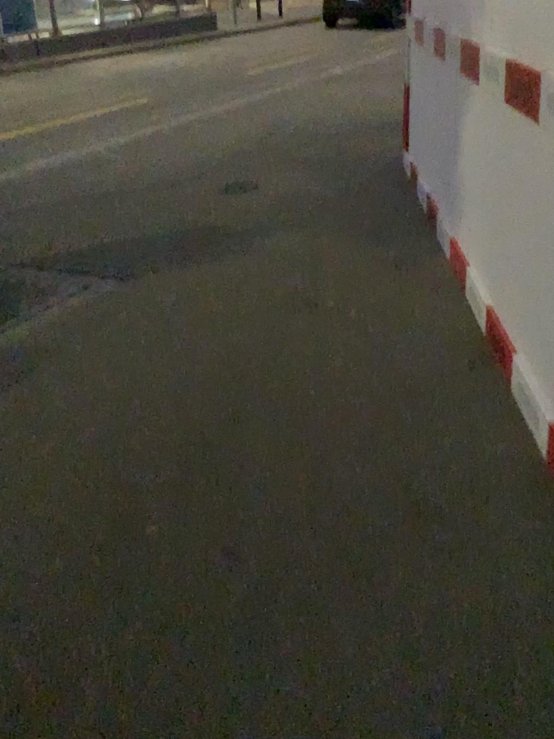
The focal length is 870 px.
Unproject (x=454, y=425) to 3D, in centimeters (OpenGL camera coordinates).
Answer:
(60, -19, -291)

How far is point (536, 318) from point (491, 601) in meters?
1.07

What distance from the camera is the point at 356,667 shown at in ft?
6.45

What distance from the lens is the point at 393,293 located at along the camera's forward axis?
4.04 meters

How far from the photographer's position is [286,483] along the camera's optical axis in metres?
2.65

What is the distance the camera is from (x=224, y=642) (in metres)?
2.06

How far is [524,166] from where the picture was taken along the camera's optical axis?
2.86 m

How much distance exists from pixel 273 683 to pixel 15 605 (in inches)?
27.8

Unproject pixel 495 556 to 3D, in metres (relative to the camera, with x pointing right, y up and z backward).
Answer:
(0.57, -0.48, -2.27)

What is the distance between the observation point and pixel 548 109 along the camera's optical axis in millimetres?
2487

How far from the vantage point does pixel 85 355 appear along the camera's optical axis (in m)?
3.61

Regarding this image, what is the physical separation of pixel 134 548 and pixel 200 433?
2.03 feet

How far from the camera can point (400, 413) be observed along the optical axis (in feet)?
9.87

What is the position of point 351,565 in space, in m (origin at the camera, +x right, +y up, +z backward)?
(0.19, -0.50, -2.28)

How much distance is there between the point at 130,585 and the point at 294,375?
1240mm

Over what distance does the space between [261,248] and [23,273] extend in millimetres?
1262

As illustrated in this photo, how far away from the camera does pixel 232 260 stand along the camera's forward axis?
4.58 metres
